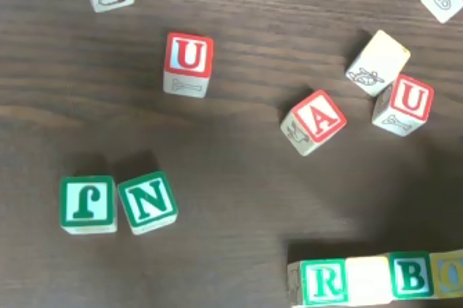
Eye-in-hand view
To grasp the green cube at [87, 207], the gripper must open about 31 mm.
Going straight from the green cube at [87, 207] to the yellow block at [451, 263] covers 233 mm.
